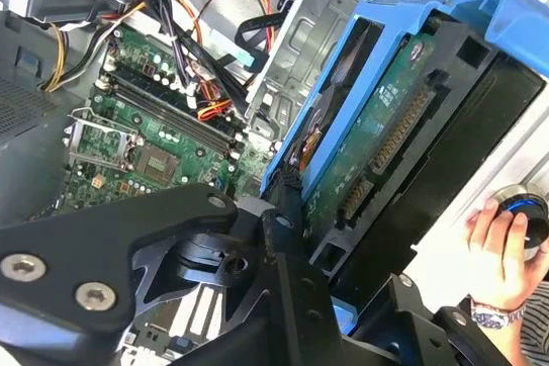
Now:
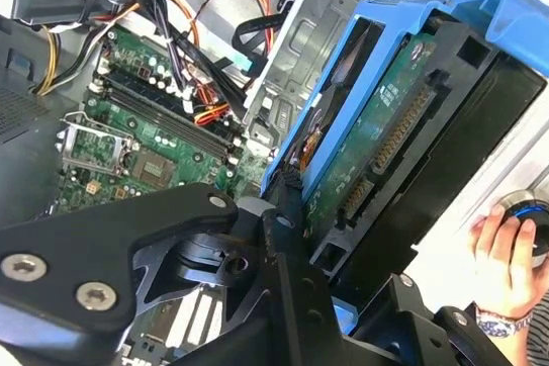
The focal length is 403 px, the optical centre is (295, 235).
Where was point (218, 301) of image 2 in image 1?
[220, 295]
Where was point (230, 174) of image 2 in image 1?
[231, 168]
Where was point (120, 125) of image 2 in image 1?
[125, 121]
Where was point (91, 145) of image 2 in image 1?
[97, 140]
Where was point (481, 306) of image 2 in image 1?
[476, 299]
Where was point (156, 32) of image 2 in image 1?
[160, 31]
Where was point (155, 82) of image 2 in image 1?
[159, 79]
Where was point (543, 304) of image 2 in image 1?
[538, 299]
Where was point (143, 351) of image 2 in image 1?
[147, 340]
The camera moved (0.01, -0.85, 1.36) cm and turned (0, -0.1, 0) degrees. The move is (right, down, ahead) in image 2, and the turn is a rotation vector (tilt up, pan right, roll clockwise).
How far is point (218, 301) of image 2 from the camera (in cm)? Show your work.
Same point in image 1: (220, 295)
Lens distortion: small
With the camera's turn undone = (220, 295) rotated by (0, 0.1, 0) degrees = (221, 295)
Disparity in y = 295 - 301 = -6 px, too small to triangulate
Estimated depth ≈ 53.1 cm
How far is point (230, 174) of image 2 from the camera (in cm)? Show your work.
Same point in image 1: (231, 168)
Lens distortion: small
With the camera's turn undone = (231, 168) rotated by (0, 0.1, 0) degrees = (232, 168)
Disparity in y = 168 - 174 = -6 px, too small to triangulate
Estimated depth ≈ 44.5 cm
